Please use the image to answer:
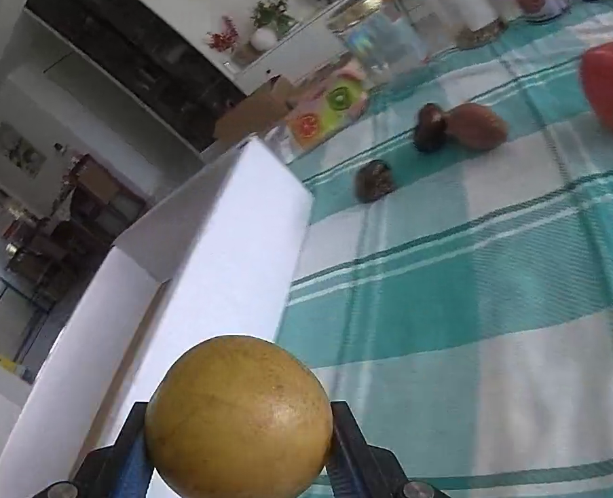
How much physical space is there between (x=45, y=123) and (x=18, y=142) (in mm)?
603

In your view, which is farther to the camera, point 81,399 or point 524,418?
point 81,399

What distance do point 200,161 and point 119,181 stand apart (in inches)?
44.40

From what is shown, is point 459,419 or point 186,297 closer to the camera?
point 459,419

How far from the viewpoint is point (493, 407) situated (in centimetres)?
18.6

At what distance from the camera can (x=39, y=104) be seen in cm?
358.6

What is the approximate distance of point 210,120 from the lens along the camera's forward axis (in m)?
3.386

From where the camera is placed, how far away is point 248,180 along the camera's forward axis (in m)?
0.386

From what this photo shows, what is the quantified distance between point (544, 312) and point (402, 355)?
0.092m

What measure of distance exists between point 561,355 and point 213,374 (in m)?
0.177

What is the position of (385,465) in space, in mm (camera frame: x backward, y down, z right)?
(-80, 45, 19)

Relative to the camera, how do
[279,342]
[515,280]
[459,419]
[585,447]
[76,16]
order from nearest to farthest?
1. [585,447]
2. [459,419]
3. [515,280]
4. [279,342]
5. [76,16]

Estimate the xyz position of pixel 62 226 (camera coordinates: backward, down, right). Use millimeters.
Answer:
(-4019, -313, -2633)

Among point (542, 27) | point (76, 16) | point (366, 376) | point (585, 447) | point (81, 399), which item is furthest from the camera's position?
point (76, 16)

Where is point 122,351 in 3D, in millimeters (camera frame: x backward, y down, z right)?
(-522, 139, -252)

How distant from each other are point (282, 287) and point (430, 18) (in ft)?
1.357

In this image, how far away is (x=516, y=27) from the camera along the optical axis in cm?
42.7

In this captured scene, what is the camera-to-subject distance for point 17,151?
408.0cm

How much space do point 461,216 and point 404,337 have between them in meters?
0.104

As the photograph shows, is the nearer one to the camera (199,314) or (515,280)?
(515,280)

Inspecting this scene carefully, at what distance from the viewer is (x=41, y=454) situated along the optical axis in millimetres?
380

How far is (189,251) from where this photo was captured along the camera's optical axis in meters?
0.309

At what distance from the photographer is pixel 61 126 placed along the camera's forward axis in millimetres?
3790
